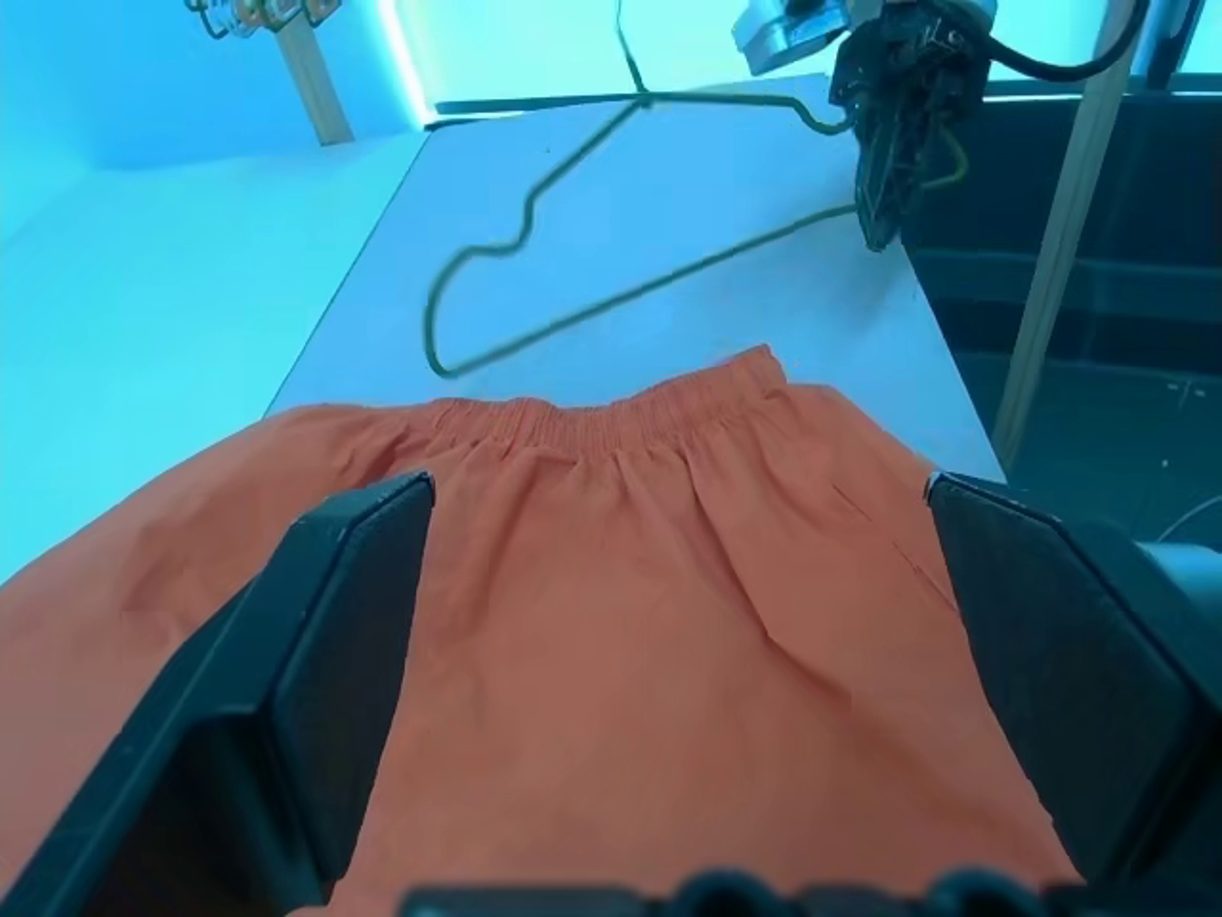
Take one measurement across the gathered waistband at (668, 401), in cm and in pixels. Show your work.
True span ≈ 14.9 cm
Edge pixels: (457, 437), (785, 382)
Span in pixels = √((785 − 457)² + (437 − 382)²) = 333 px
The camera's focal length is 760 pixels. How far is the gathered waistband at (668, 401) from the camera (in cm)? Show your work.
Distance from the camera = focal length × true span ÷ span in pixels = 760 × 14.9 ÷ 333 = 34.0 cm
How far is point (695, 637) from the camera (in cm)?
27.1
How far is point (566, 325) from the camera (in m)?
0.484
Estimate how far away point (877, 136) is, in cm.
39.0
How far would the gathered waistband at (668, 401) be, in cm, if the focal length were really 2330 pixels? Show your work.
Distance from the camera = focal length × true span ÷ span in pixels = 2330 × 14.9 ÷ 333 = 104.3 cm
